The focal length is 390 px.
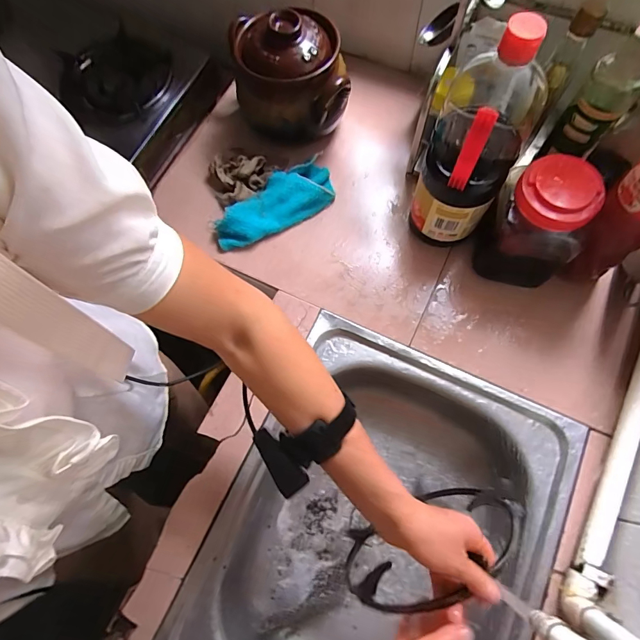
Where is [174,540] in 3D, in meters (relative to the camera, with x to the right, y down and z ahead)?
(-0.184, 0.278, 0.495)

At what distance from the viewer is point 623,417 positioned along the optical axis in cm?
51.8

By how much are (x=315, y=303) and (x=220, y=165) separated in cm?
29.3

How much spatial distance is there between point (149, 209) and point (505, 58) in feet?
1.175

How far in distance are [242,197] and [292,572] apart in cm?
59.0

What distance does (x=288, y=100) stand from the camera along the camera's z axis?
2.002 feet

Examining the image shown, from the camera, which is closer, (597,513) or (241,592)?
(597,513)

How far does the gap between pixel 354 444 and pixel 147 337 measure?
34.0cm

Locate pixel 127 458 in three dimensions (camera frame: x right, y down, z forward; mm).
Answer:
(-239, 171, 487)

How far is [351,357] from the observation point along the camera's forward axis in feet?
1.921

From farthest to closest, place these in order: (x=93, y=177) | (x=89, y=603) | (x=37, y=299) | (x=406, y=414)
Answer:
(x=89, y=603), (x=406, y=414), (x=93, y=177), (x=37, y=299)

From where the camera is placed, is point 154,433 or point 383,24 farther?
point 383,24

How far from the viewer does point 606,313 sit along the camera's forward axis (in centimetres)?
58.1

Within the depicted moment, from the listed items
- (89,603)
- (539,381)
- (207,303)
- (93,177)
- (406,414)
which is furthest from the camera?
(89,603)

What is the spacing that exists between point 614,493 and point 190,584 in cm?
53.5

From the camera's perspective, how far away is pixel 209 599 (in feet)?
1.596

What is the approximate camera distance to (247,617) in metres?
0.541

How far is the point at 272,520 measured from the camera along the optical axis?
1.980 ft

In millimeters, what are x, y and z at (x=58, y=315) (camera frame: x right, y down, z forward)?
(-133, -2, 200)

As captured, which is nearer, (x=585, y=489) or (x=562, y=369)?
(x=585, y=489)

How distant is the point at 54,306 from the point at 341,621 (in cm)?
60.1

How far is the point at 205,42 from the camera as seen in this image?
0.903 metres

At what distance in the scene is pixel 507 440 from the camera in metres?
0.537
